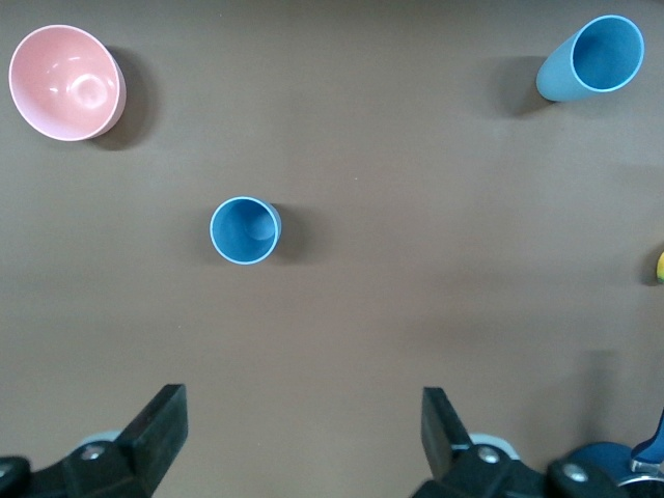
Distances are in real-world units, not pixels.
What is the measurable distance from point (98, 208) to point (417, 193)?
45.2cm

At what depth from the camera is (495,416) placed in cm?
61.3

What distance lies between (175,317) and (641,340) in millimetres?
692

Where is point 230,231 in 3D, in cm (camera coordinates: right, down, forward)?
(-13.4, -2.4, 51.8)

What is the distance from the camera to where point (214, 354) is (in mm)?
601

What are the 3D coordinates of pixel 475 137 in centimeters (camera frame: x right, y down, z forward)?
(19.2, -15.4, 54.5)

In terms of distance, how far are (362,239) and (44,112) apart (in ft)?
1.473

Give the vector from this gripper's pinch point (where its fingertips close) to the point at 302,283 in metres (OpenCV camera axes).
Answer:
(-0.036, -0.012, 0.417)

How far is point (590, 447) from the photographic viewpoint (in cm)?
61.0

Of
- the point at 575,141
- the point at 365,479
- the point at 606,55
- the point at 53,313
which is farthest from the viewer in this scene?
the point at 365,479

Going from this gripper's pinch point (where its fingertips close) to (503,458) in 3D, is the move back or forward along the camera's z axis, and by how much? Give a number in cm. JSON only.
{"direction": "back", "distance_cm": 6.1}

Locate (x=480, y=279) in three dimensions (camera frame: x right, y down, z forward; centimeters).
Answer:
(21.1, 4.2, 57.7)

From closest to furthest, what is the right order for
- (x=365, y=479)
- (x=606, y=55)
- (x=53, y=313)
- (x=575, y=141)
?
(x=606, y=55) → (x=575, y=141) → (x=53, y=313) → (x=365, y=479)

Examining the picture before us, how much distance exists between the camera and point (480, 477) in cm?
9.5

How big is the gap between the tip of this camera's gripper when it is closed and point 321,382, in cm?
46.4

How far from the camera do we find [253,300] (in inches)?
23.08

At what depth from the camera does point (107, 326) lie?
0.595 meters

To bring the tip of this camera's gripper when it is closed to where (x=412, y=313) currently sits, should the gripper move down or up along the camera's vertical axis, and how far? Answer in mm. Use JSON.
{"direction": "down", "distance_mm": 33}

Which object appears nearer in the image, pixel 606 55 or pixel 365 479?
pixel 606 55

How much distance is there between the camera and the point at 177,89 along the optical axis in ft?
1.768

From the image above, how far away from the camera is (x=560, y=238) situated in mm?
566

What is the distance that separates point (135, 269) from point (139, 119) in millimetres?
210

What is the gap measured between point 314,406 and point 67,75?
57.6 centimetres

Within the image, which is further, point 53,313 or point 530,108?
point 53,313

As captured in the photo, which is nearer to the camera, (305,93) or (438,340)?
(305,93)

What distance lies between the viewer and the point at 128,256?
577 millimetres

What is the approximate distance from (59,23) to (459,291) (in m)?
0.654
